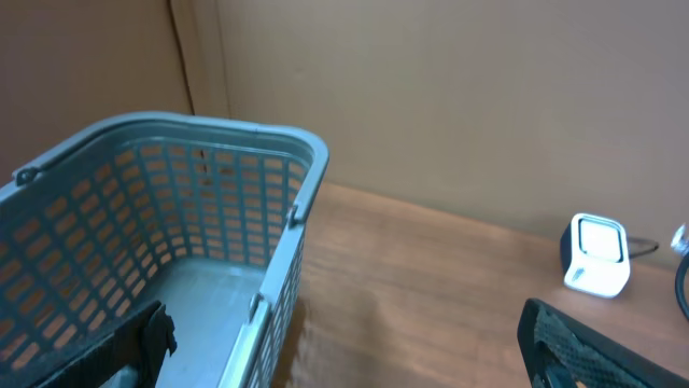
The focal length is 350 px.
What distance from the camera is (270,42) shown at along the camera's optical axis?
0.712 metres

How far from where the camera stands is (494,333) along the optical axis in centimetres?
54.6

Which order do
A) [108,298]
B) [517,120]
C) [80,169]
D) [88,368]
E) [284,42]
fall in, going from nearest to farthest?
[88,368]
[80,169]
[108,298]
[517,120]
[284,42]

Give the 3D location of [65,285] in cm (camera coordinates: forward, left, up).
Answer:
(39.5, 32.1, -10.3)

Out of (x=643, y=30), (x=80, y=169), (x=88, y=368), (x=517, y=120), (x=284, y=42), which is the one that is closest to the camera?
(x=88, y=368)

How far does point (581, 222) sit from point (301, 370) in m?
0.558

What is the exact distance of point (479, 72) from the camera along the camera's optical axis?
2.021ft

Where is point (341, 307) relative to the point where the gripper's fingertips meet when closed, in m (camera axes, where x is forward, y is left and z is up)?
(0.475, 0.004, -0.150)

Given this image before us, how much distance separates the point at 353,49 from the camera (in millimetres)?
665

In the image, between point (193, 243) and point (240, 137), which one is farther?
point (193, 243)

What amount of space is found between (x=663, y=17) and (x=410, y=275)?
538 mm

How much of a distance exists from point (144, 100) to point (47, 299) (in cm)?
36.4

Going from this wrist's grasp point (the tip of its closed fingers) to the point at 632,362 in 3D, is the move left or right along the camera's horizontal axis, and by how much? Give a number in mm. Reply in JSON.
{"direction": "right", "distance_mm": 52}

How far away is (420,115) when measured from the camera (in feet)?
2.286

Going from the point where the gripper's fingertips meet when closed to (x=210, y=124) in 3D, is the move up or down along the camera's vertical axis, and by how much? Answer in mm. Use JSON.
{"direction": "up", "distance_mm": 126}

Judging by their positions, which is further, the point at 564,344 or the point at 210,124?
the point at 210,124

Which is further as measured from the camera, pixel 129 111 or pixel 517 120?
pixel 517 120

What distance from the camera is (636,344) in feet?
1.778

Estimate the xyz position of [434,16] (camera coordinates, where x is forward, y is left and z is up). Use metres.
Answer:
(0.589, -0.152, 0.302)

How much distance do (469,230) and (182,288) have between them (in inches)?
22.04

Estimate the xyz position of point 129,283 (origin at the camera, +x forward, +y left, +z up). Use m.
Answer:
(0.498, 0.310, -0.128)

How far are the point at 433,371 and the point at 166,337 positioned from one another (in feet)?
1.582

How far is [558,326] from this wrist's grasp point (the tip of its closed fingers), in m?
0.052

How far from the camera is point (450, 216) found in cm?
77.7

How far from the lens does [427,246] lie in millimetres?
694

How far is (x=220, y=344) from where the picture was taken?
1.573ft

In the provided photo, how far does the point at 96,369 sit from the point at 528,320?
10.0cm
